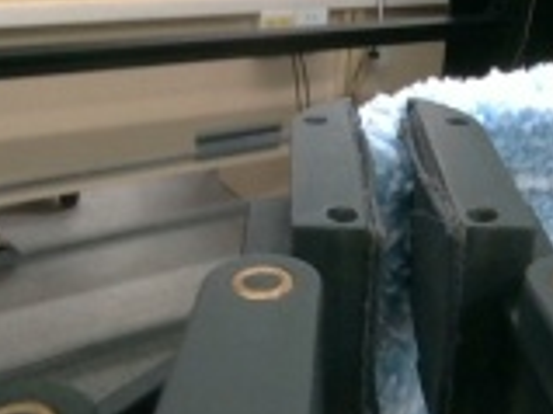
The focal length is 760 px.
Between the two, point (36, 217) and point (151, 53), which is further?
point (36, 217)

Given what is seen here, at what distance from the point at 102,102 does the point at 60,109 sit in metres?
0.082

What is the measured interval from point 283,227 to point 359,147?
0.017 metres

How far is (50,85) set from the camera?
56.04 inches

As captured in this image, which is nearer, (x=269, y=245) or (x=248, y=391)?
(x=248, y=391)

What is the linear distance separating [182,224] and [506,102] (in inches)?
74.59

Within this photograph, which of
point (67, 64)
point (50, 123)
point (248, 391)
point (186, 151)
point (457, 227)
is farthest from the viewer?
point (186, 151)

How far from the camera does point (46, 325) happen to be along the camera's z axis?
1670 millimetres

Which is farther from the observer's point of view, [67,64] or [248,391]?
[67,64]

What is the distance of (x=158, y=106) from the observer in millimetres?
1558

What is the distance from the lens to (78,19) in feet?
4.377

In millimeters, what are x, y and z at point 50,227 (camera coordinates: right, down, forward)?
(-596, 50, 2034)

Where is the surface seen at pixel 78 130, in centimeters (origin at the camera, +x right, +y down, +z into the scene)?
(-38.8, -15.3, 148.8)

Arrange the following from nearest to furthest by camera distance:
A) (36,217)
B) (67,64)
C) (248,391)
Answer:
(248,391) < (67,64) < (36,217)

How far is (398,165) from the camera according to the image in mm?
103

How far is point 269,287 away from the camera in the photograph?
0.235ft

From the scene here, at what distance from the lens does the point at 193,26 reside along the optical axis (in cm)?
147.9

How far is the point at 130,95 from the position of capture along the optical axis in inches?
59.65

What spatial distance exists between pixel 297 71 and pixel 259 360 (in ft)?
5.431

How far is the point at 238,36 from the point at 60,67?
0.951ft

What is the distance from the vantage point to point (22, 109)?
1.416 m

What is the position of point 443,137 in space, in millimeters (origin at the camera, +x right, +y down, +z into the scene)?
(21, -9, 96)

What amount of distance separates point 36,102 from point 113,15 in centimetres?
22.3
